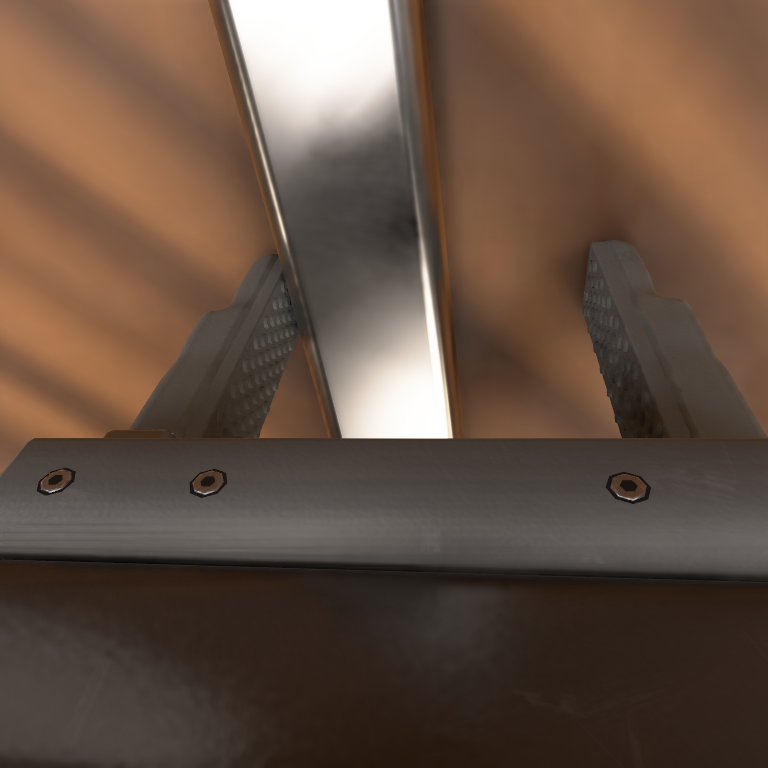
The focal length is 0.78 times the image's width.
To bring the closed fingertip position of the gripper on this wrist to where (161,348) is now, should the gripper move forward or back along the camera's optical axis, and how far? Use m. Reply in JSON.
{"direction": "forward", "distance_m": 0.023}

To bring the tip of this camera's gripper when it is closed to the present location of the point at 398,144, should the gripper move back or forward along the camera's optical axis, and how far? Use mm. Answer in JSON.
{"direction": "back", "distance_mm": 38}

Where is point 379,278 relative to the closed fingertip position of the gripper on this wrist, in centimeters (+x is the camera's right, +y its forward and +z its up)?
(-1.5, -1.9, -0.2)

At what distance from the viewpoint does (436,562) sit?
0.211 ft

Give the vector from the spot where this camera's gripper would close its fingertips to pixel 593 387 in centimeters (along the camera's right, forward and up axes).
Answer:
(4.7, 1.6, -2.8)

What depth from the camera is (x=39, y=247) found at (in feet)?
0.546

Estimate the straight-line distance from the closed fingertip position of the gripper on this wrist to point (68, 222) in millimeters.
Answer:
99

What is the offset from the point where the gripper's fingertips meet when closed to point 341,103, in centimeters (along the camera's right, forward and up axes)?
(-2.3, -4.2, 2.8)

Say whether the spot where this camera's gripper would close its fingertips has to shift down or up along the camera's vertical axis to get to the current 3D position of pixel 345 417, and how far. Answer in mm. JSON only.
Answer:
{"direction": "down", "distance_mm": 36}

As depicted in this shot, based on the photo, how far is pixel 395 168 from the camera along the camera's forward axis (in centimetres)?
12.6

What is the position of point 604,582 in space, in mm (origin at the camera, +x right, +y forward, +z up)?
(22, 60, -20)

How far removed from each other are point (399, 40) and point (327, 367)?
0.078 meters

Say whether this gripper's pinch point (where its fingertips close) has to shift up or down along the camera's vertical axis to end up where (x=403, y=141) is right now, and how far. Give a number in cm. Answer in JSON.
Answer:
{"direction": "up", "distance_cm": 2.2}

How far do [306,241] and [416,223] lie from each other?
0.025 m

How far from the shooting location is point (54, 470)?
0.264ft

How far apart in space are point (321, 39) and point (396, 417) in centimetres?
9.3

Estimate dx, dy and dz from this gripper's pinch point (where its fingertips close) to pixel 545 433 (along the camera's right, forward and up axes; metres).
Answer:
(0.036, 0.029, -0.043)

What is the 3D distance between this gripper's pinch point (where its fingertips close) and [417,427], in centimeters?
4.0

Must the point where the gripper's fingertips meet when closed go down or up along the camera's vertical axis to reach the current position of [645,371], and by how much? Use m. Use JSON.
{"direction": "down", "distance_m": 0.025}

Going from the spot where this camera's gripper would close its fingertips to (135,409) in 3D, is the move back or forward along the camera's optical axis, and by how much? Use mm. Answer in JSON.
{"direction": "forward", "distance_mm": 40}
